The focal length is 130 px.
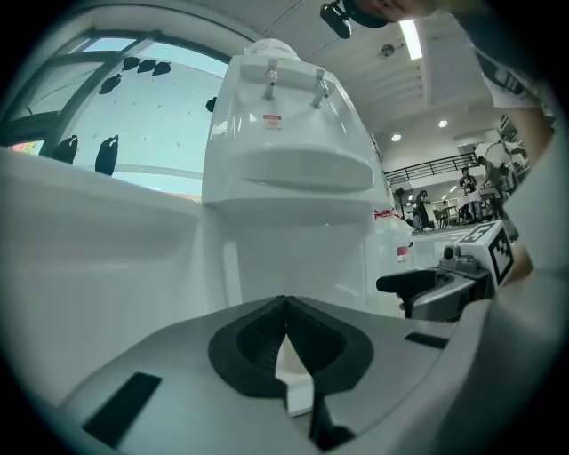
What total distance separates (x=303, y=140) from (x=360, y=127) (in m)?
0.148

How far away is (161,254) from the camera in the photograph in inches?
4.00

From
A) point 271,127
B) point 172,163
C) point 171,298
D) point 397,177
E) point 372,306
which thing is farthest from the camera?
point 397,177

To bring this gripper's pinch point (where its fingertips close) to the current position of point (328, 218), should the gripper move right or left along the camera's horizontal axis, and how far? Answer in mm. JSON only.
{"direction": "right", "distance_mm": 71}

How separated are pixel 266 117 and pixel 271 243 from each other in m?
0.229

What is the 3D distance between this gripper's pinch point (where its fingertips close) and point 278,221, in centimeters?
11.6

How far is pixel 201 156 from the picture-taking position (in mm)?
736

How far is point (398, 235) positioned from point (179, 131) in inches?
62.79

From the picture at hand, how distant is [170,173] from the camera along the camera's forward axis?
23.86 inches

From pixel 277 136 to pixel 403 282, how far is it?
0.314 metres

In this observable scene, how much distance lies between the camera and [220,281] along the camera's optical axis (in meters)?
0.159

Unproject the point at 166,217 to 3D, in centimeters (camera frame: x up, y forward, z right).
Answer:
(1.1, 10.3, -10.9)

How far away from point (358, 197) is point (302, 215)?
9.3cm

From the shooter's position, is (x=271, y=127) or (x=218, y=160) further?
(x=271, y=127)

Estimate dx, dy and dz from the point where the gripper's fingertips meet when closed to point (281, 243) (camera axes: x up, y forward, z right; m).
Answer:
(0.030, 0.102, -0.010)

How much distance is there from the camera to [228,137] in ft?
0.545

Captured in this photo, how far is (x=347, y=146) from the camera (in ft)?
0.740

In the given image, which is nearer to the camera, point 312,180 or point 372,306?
point 312,180

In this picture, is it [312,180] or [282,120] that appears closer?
[312,180]

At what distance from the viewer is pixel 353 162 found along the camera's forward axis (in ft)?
0.533

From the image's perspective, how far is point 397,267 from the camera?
69.3cm

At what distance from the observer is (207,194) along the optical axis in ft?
0.476

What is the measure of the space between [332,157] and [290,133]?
10.8 centimetres

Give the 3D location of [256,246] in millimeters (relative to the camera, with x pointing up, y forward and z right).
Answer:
(-27, 199, -40)

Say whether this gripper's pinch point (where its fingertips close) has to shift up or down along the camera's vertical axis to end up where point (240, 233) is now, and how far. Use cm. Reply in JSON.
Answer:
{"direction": "up", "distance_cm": 4.7}

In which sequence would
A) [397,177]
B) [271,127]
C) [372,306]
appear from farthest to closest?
[397,177], [372,306], [271,127]

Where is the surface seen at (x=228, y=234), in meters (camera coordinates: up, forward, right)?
(-0.007, 0.181, -0.076)
